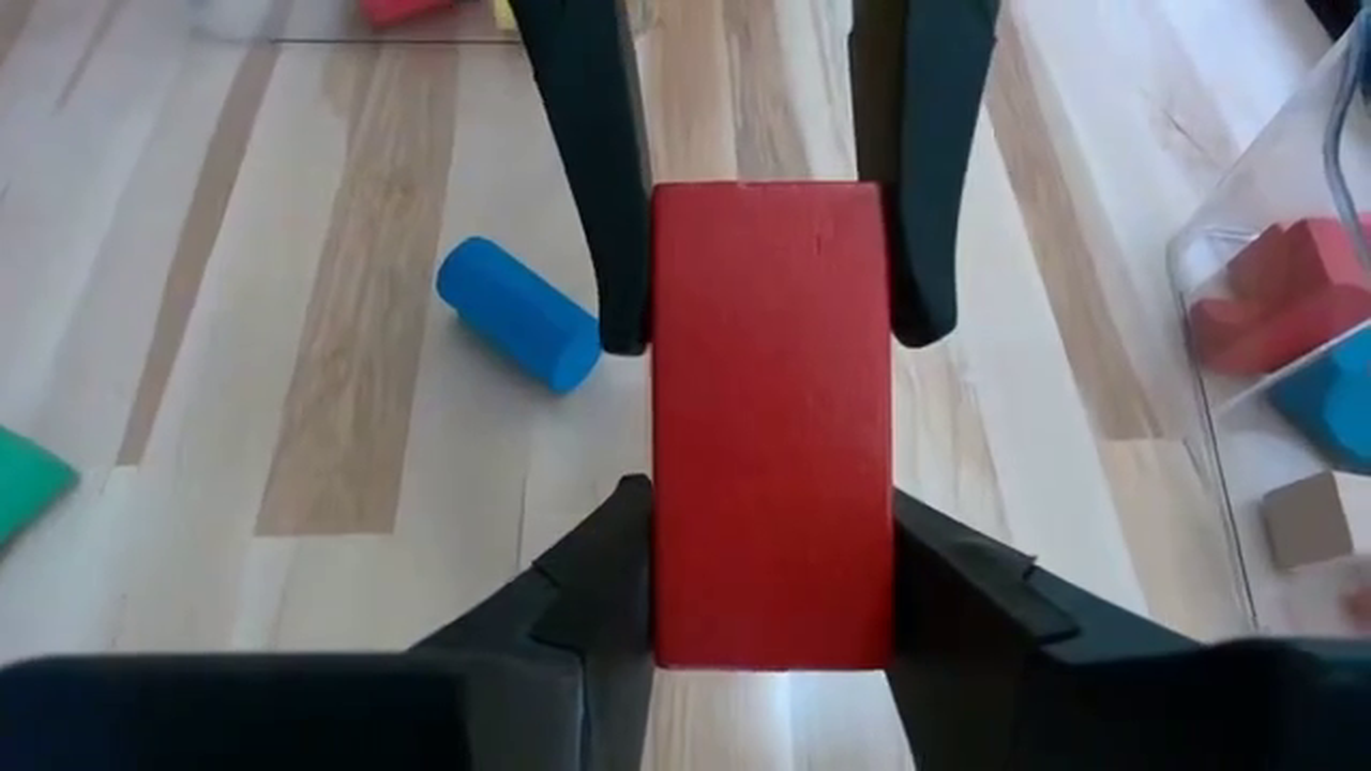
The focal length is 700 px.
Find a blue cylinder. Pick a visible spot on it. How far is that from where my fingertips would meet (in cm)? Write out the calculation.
Where the fingertips would meet: at (762, 509), depth ≈ 10.9 cm
Blue cylinder: at (519, 311), depth ≈ 25.2 cm
Ahead = object depth - fingertip depth = 25.2 - 10.9 = 14.3 cm
Right of the fingertips ≈ -7.3 cm
Down from the fingertips ≈ -4.7 cm
Distance = √(ahead² + right² + down²) = √(14.3² + (-7.3)² + (-4.7)²) = 16.7 cm
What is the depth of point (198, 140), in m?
0.310
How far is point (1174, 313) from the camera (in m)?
0.304
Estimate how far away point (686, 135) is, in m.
0.333
